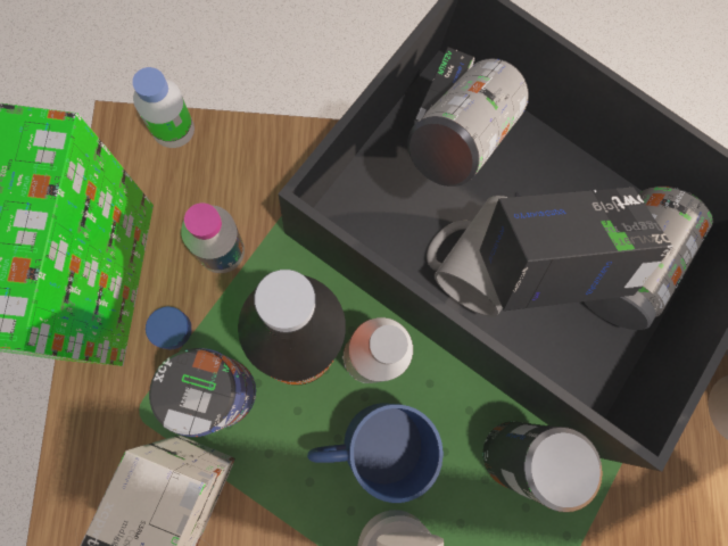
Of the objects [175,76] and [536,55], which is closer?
[536,55]

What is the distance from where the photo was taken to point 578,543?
0.558 meters

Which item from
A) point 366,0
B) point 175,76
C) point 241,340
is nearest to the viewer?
point 241,340

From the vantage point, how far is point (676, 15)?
1551 mm

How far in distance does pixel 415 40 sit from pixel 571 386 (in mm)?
388

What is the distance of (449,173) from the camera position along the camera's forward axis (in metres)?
0.469

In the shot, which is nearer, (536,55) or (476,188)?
(536,55)

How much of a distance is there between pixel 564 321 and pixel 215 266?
376 mm

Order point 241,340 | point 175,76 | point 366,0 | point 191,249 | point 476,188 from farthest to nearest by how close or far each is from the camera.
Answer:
point 366,0 → point 175,76 → point 476,188 → point 191,249 → point 241,340

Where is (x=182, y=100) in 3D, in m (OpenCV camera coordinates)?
(-0.183, -0.174, 0.557)

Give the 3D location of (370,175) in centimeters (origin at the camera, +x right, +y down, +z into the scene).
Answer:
(0.7, -10.9, 61.8)

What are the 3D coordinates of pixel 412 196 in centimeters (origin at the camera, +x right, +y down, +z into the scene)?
(5.4, -8.6, 61.8)

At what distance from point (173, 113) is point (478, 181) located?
33.4 cm

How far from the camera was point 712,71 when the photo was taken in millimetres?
1522

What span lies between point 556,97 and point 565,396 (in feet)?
1.084

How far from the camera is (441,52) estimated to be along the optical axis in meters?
0.661

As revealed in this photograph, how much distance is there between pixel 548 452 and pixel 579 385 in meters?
0.160

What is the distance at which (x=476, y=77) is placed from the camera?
48.4 centimetres

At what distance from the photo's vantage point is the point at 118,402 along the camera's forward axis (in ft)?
1.789

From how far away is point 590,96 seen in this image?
0.574 metres

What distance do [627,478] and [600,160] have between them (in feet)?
1.158

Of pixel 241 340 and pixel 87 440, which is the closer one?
pixel 241 340

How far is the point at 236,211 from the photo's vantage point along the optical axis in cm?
59.8
